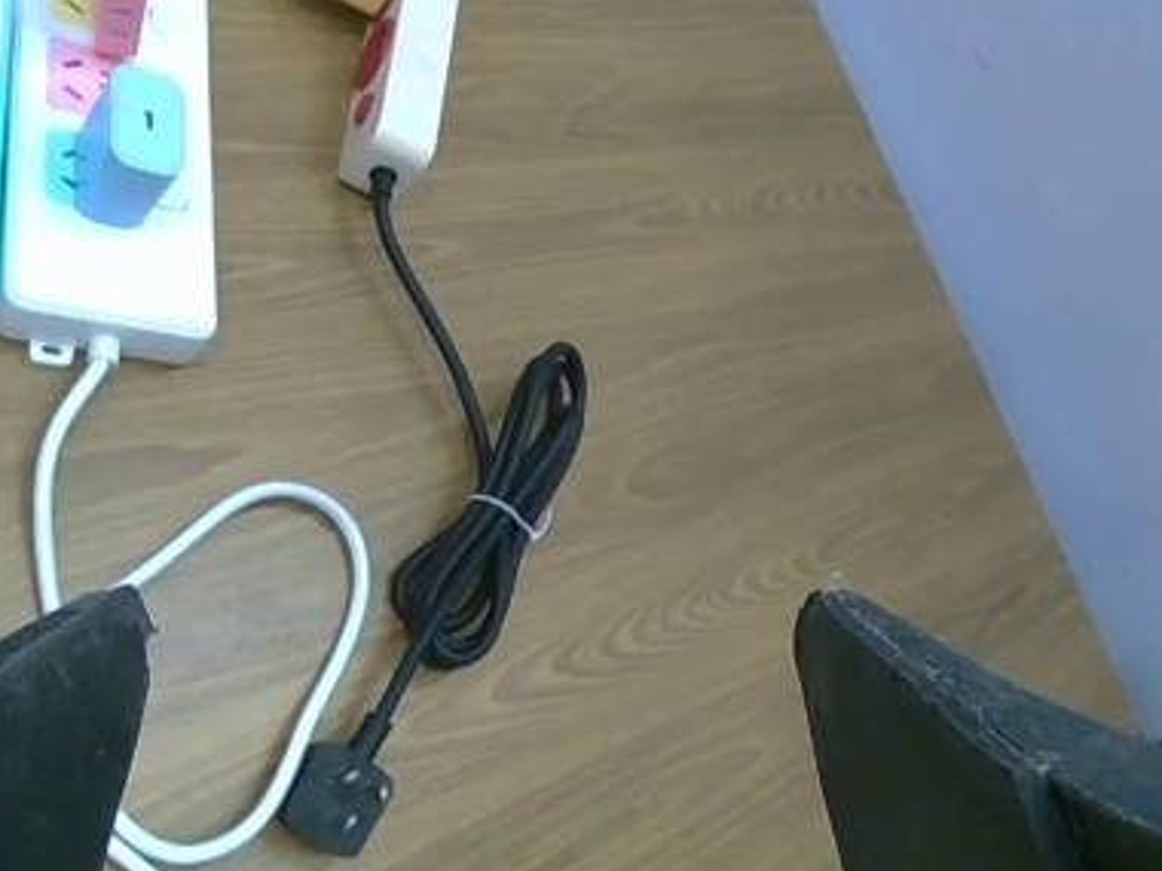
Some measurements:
Prompt: To line the plug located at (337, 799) up vertically with the power strip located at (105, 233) in the picture, must the plug slide to the right?
Response: No

Prompt: From the camera's angle, does the power strip head right if it's pushed away from the plug?
Response: No

Prompt: Which is safer from a crop that removes the bottom part of the photo, the power strip or the plug?
Response: The power strip

Prompt: If you scatter-plot the objects' pixel coordinates on matplotlib's default y-up axes without inverting them, which of the power strip or the plug is plotted higher?
Response: The plug

